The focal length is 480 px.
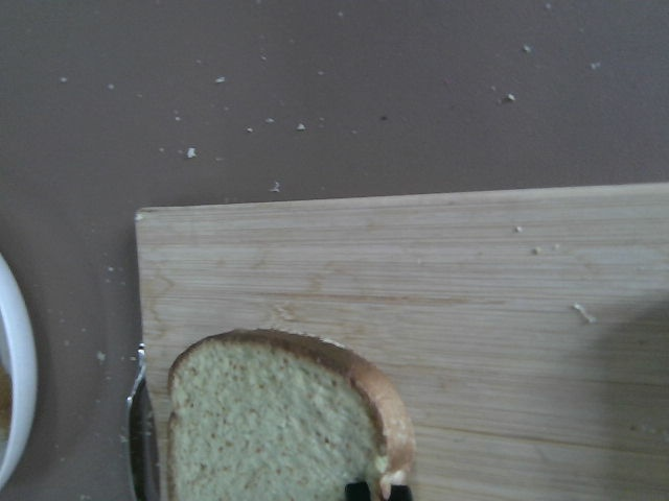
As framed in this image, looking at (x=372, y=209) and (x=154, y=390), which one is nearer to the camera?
(x=372, y=209)

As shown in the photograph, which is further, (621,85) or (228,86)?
(228,86)

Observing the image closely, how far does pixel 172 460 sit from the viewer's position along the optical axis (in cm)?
20.1

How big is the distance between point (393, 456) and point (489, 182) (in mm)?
106

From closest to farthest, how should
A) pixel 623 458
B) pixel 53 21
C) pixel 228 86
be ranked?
pixel 623 458, pixel 228 86, pixel 53 21

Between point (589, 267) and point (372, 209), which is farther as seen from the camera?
point (372, 209)

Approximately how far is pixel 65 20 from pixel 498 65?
223 millimetres

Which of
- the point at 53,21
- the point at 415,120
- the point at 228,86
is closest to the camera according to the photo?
the point at 415,120

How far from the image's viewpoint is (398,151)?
0.20 metres

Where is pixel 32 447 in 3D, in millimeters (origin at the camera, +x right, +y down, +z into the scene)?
(-177, 116, 281)

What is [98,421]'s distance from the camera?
0.26m

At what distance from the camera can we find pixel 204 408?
19.3 cm

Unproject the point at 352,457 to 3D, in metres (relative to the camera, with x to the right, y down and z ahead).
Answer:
(0.006, 0.070, 0.162)

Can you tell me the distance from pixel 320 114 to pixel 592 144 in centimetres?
10.7

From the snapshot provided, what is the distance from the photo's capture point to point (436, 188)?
194 mm

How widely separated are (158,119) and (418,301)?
6.14 inches

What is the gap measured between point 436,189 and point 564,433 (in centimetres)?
10.0

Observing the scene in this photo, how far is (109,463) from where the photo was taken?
0.26 meters

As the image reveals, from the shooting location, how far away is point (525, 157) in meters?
0.18

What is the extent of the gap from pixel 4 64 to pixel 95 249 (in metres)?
0.12

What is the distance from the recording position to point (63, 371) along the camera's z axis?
269 millimetres

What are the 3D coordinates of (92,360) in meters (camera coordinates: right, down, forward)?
(-0.131, 0.060, 0.261)

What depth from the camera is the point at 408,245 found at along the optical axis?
0.594ft
